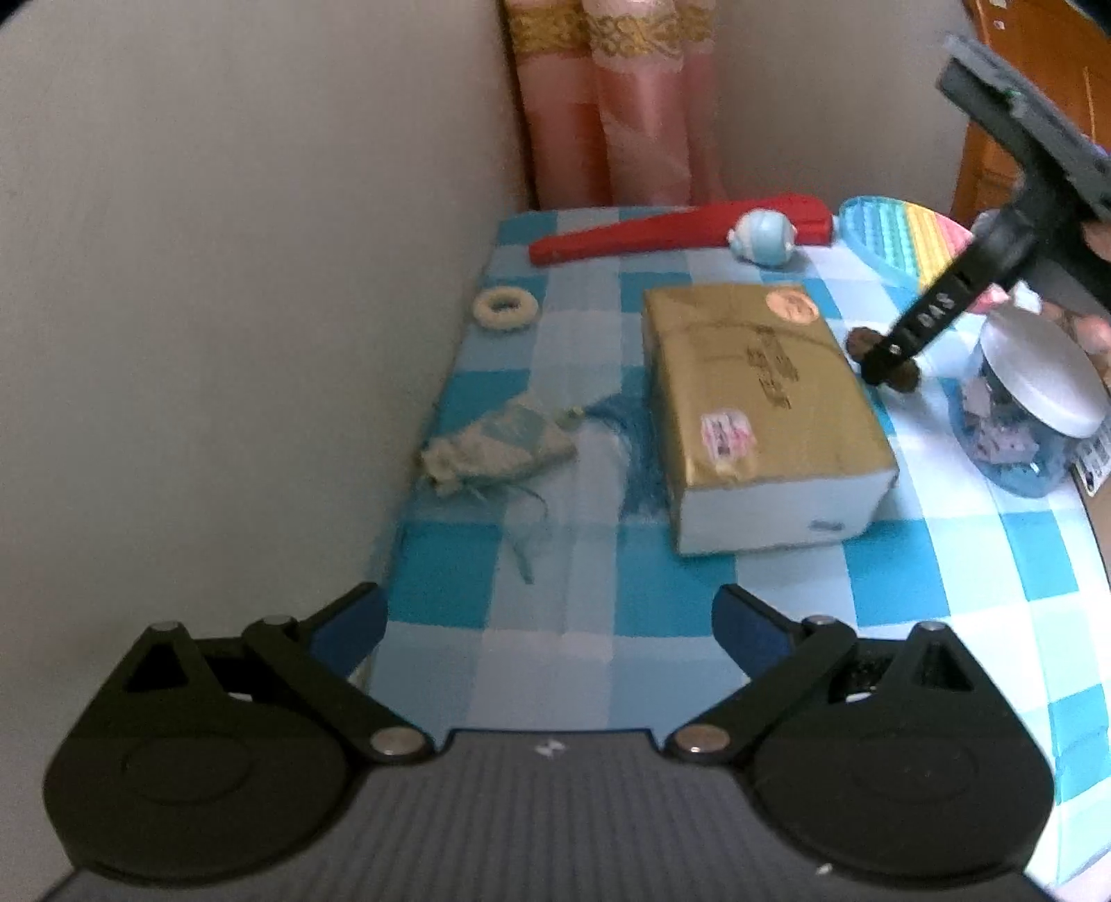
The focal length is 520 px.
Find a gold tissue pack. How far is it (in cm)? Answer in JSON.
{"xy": [757, 396], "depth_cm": 19.9}
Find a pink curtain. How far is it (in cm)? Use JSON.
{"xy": [625, 125], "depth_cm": 44.1}
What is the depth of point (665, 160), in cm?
45.7
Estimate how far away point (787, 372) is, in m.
0.20
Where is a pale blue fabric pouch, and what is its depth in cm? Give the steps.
Position in the image: (497, 445)
Edges: (428, 479), (575, 412)
Apparent span = sqrt((575 - 428)^2 + (479 - 412)^2) = 162 px
True span ≈ 8.6 cm
Distance = focal length * true span / apparent span = 520 * 8.6 / 162 = 27.6 cm
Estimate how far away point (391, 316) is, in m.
0.24
